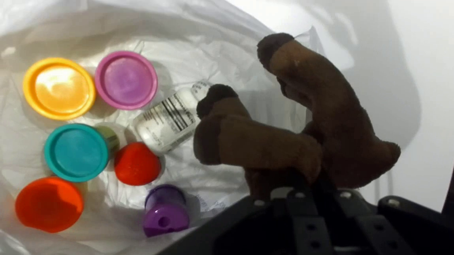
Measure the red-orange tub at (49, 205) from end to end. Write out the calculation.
Physical size ≈ 4.8 cm
Edges: (42, 230), (57, 177)
Apparent size = √((57 - 42)² + (230 - 177)²) = 55 px
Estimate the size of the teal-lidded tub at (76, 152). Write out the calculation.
Physical size ≈ 5.0 cm
Edges: (76, 123), (76, 182)
Apparent size = 182 - 123 = 59 px
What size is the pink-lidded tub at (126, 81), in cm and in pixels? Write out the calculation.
Physical size ≈ 5.1 cm
Edges: (126, 51), (126, 110)
Apparent size = 110 - 51 = 59 px
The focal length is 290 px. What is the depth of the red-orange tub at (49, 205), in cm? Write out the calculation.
Distance = focal length × physical size / apparent size = 290 × 4.8 / 55 = 25.3 cm
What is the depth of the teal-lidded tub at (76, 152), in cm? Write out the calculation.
Distance = focal length × physical size / apparent size = 290 × 5.0 / 59 = 24.6 cm
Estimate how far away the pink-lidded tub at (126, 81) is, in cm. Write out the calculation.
Distance = focal length × physical size / apparent size = 290 × 5.1 / 59 = 25.1 cm
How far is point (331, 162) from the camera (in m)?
0.159
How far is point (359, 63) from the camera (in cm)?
37.2
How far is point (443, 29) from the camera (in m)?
0.392
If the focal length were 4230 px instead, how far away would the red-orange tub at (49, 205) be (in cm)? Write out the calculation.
Distance = focal length × physical size / apparent size = 4230 × 4.8 / 55 = 369.2 cm
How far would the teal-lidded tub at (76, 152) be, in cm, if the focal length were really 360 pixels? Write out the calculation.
Distance = focal length × physical size / apparent size = 360 × 5.0 / 59 = 30.5 cm
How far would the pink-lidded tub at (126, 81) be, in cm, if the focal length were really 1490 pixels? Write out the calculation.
Distance = focal length × physical size / apparent size = 1490 × 5.1 / 59 = 128.8 cm
